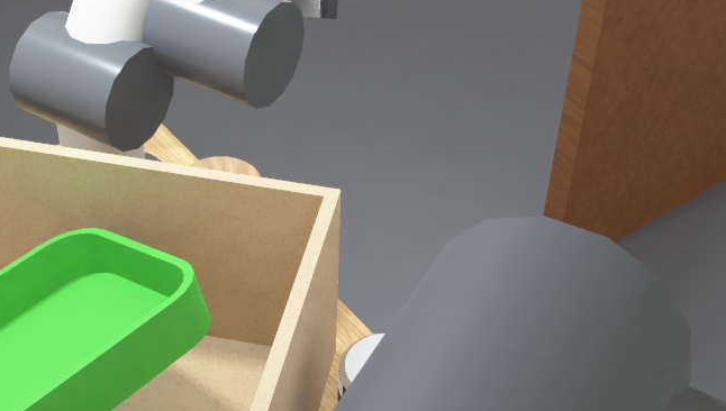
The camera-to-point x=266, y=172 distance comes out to 2.21 metres.
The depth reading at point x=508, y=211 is 2.15 metres.
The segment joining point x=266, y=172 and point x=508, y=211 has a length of 0.46 metres.
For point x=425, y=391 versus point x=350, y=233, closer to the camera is point x=425, y=391.
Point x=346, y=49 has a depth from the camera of 2.54 metres.
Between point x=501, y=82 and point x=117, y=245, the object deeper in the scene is point x=501, y=82.
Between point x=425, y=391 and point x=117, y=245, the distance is 0.52 metres.
